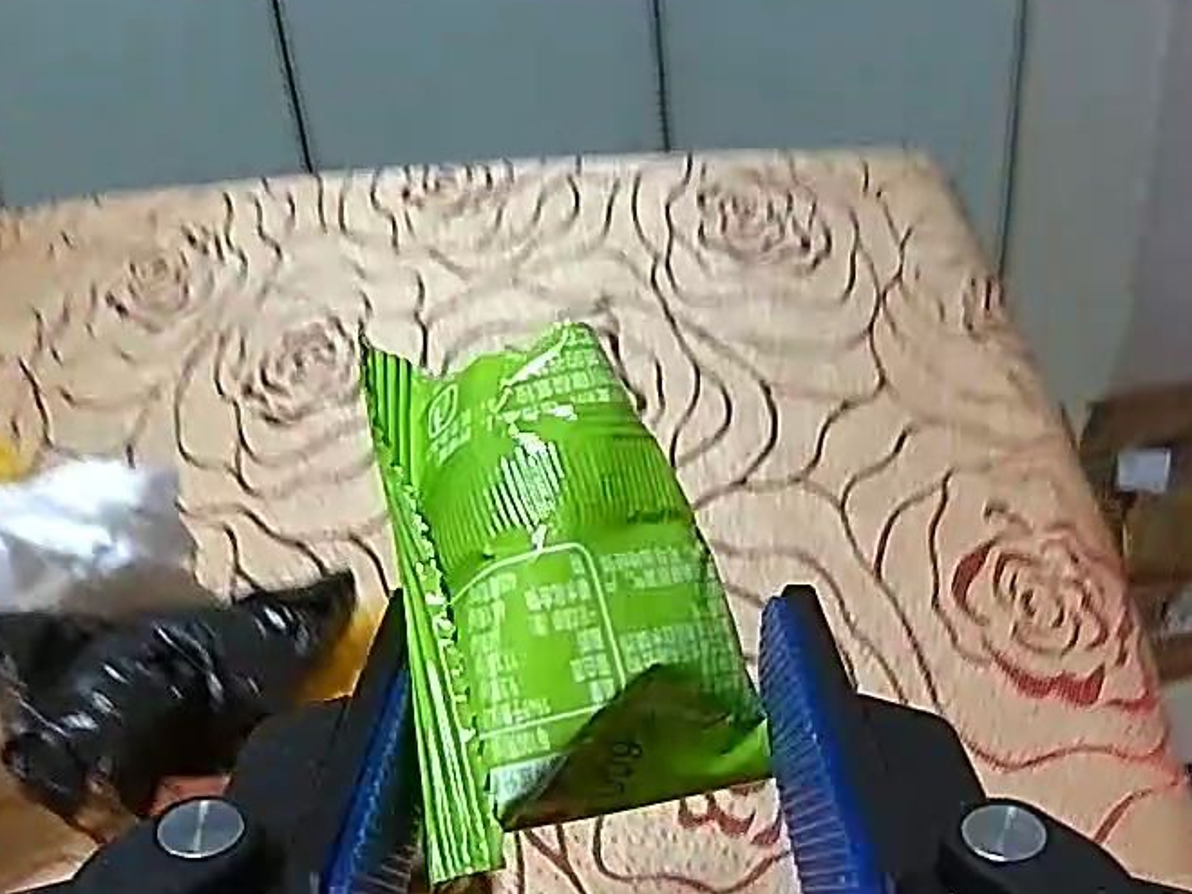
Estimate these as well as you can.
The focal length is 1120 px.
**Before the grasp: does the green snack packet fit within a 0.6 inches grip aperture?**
no

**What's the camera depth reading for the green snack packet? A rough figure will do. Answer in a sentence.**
From where the picture was taken, the green snack packet is about 4 inches away.

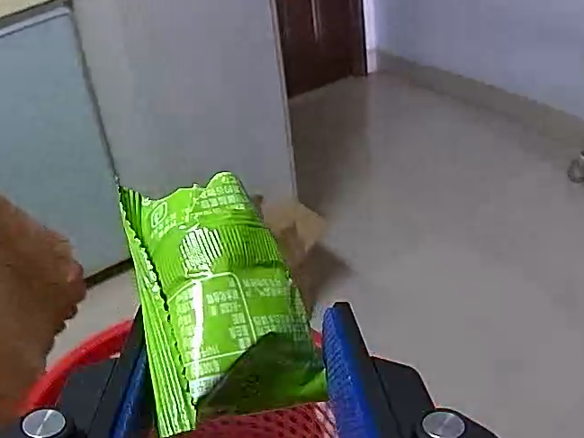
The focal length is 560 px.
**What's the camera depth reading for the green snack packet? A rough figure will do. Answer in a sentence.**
From where the picture was taken, the green snack packet is about 4 inches away.

